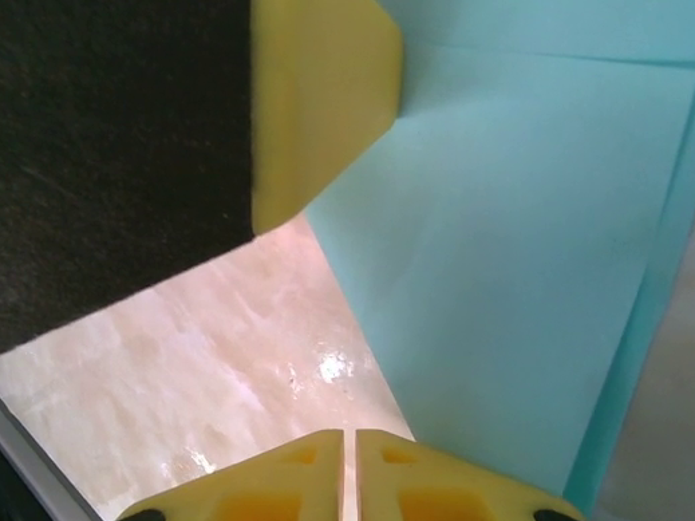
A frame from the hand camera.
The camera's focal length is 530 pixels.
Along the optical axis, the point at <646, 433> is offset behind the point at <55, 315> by 2.4 cm.
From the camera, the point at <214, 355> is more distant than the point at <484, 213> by 5.6 cm.
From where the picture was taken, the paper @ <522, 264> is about 8.1 cm away.
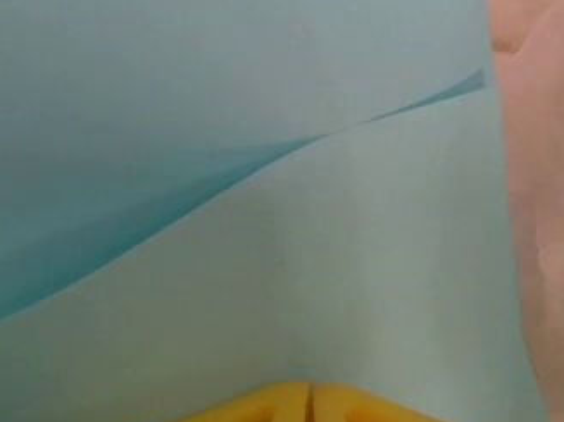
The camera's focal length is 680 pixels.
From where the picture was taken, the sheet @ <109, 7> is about 7.2 cm away.
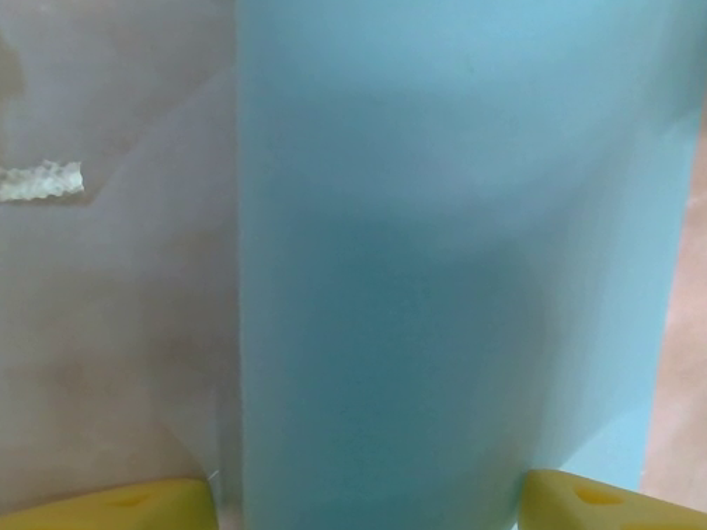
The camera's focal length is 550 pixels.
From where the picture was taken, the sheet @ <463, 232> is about 8.7 cm away.
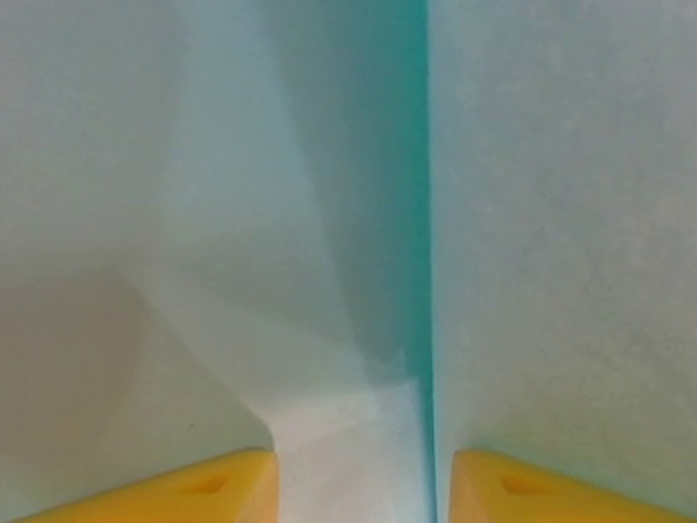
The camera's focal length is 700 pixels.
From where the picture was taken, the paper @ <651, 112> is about 5.7 cm away.
